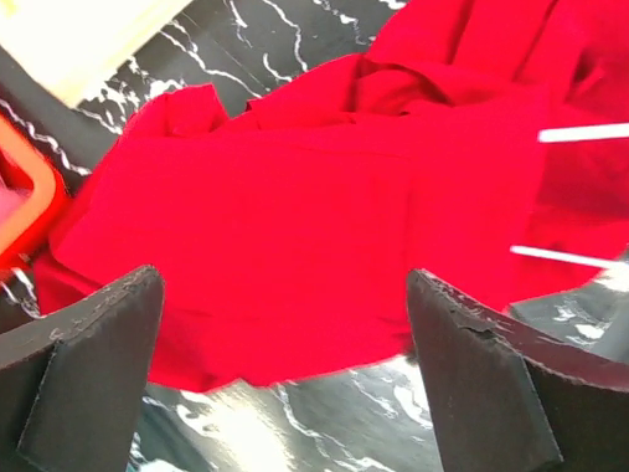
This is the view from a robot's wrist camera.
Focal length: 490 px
**Distance of the spot at pixel (628,66) from the lens? A rough figure will do.**
The depth of the spot at pixel (628,66) is 15 inches.

**Quick one: depth of the spot at pixel (573,112)? A rough figure will do.**
From where the picture was taken, the spot at pixel (573,112) is about 13 inches away.

**How far away from the viewer does the spot at pixel (29,290) sit? A rough figure will do.**
The scene depth at the spot at pixel (29,290) is 14 inches.

**Which lies at a shorter distance from the camera: the spot at pixel (450,323) or the spot at pixel (355,467)?**
Between the spot at pixel (450,323) and the spot at pixel (355,467), the one that comes first in depth is the spot at pixel (450,323).

**Distance of the spot at pixel (594,3) from the lens? A rough figure will do.**
The z-distance from the camera to the spot at pixel (594,3) is 15 inches.

**How far is the spot at pixel (29,290) located from the spot at pixel (594,3)? A rough figure will do.**
A string stretched from the spot at pixel (29,290) to the spot at pixel (594,3) would measure 19 inches.

**What's the as-the-crow-flies distance from the spot at pixel (450,323) to the spot at pixel (628,66)? A rough figure will do.**
Between the spot at pixel (450,323) and the spot at pixel (628,66), the distance is 15 inches.

